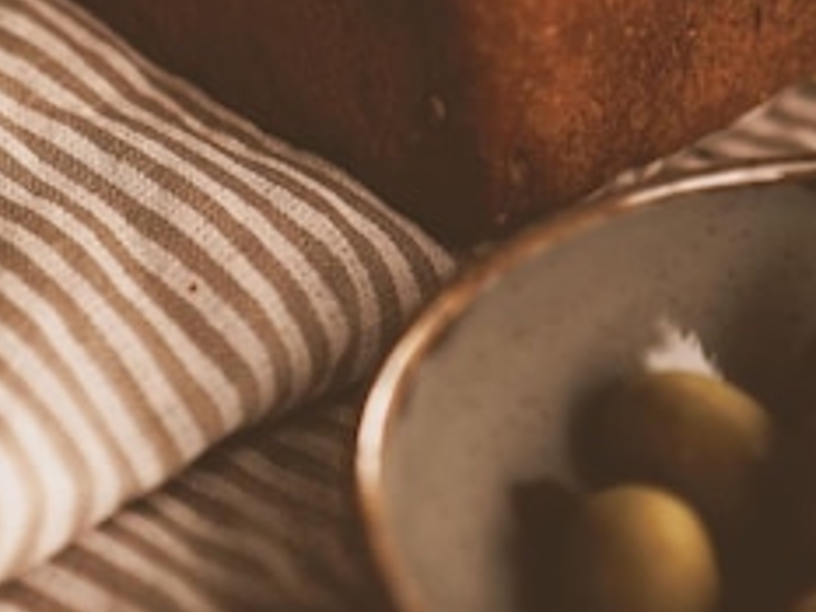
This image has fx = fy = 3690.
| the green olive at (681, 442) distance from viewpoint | 42.7 centimeters. |
